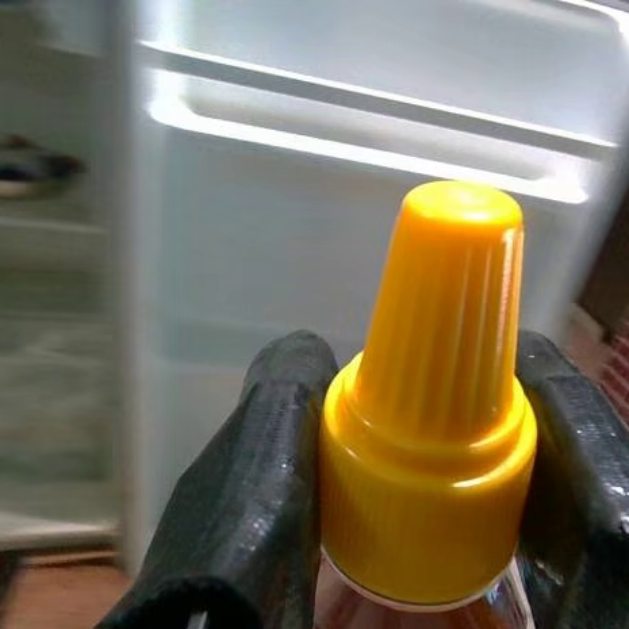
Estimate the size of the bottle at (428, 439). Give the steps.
Actual size ≈ 5.6 cm
Edge pixels: (428, 183), (428, 610)
Size in pixels = 610 - 183 = 427 px
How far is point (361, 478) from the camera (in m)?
0.067
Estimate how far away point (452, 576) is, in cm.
7.1
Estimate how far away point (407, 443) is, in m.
0.065
